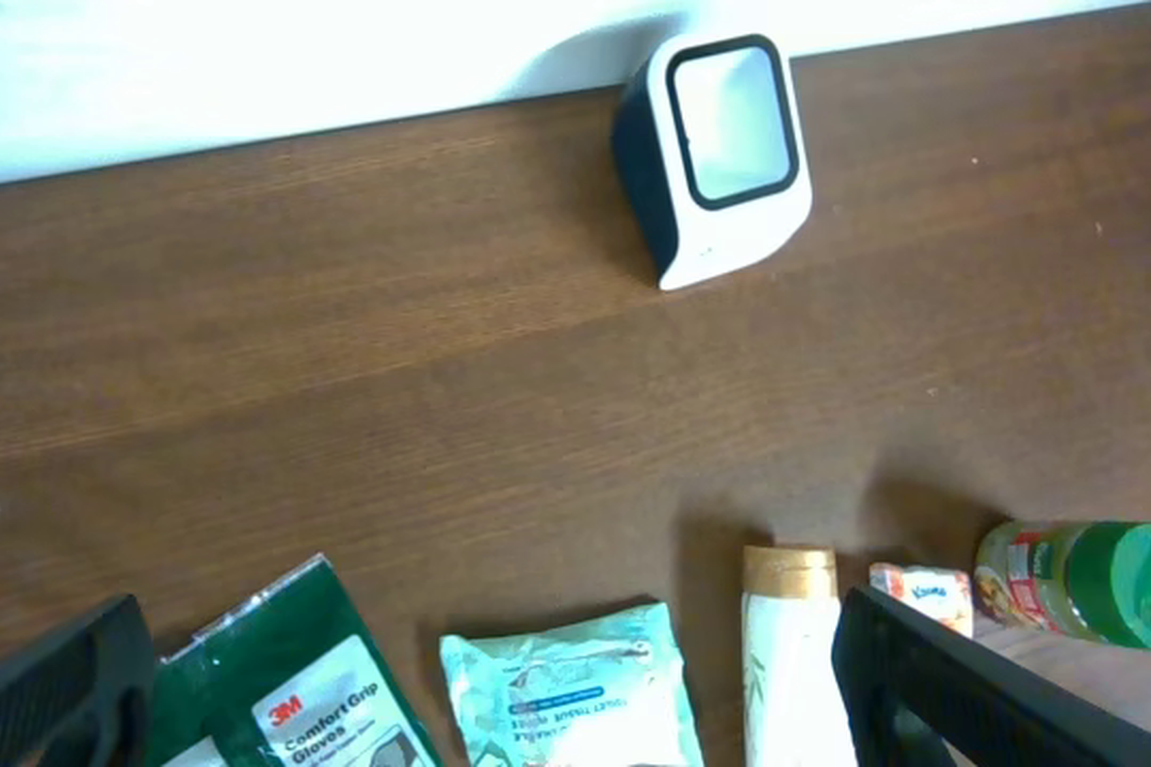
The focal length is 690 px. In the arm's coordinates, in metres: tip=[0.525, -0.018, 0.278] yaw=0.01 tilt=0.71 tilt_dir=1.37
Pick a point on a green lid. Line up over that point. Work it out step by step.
Green lid: at (1122, 561)
Spot straight below the gripper: (398, 569)
Offset right in the image ≈ 0.368 m
Offset up in the image ≈ 0.006 m
Image right, in the arm's axes = (cos(yaw), sin(yaw)) = (cos(0.01), sin(0.01)) = (1.000, 0.010)
Image up, in the arm's axes = (-sin(yaw), cos(yaw)) = (-0.010, 1.000)
Move = offset right × image right + offset up × image up = 0.368 × (1.000, 0.010) + 0.006 × (-0.010, 1.000) = (0.368, 0.010) m
Target = tip + move = (0.525, -0.018) + (0.368, 0.010) = (0.893, -0.008) m
Length of the move = √(0.368² + 0.010²) = 0.368 m
Already lined up (within 0.02 m)? 0.368 ≥ 0.02, so no
